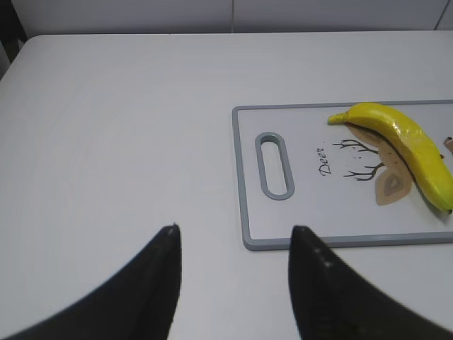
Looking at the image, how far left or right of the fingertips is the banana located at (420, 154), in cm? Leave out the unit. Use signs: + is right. 22.4
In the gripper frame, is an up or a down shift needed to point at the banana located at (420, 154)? down
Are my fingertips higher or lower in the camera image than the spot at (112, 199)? Lower
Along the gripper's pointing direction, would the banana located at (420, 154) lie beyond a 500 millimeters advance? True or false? False
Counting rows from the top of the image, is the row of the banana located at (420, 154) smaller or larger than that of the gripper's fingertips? Smaller
